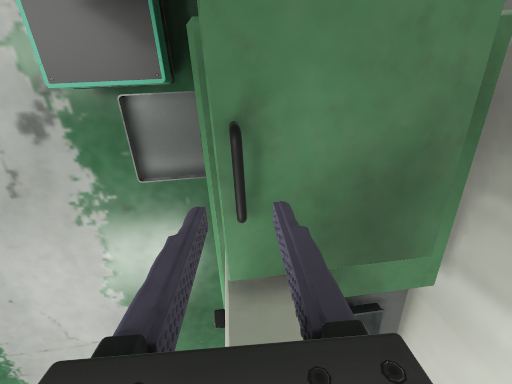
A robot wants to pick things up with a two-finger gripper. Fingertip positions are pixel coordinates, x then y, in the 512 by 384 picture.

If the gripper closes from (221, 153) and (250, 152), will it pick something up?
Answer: Yes

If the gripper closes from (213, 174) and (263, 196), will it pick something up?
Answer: Yes

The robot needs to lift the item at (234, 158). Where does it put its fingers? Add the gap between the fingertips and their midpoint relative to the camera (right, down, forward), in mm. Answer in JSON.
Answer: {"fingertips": [[222, 172], [252, 170]], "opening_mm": 34, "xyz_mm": [-21, -24, 274]}

